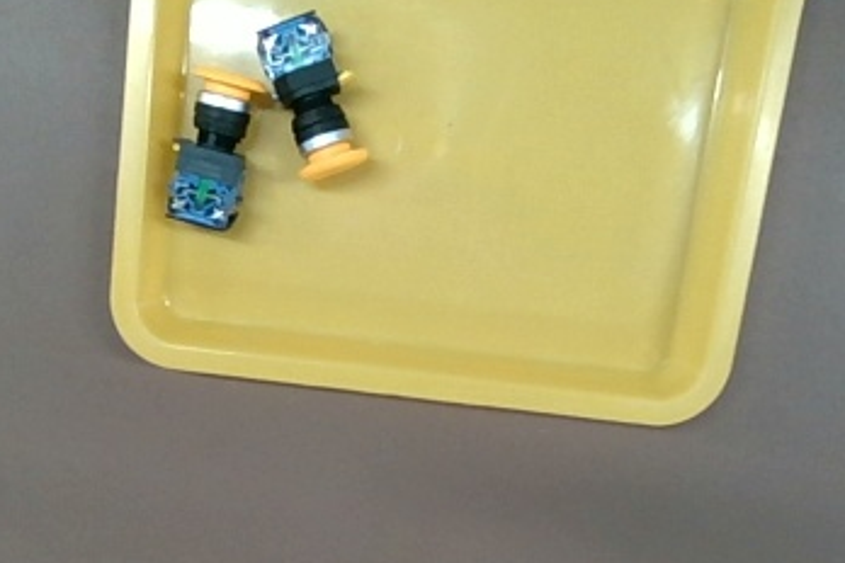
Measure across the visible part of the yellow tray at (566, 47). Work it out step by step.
Physical span ≈ 33.7 cm
Edges: (127, 96), (768, 170)
Span in pixels = √((768 - 127)² + (170 - 96)²) = 645 px
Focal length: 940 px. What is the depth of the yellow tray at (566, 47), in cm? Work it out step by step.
Depth = focal length × physical span / span in pixels = 940 × 33.7 / 645 = 49.1 cm
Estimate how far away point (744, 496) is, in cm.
53.9
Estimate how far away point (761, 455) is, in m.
0.534
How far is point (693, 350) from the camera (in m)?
0.512
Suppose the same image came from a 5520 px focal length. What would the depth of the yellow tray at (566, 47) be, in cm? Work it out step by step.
Depth = focal length × physical span / span in pixels = 5520 × 33.7 / 645 = 288.4 cm
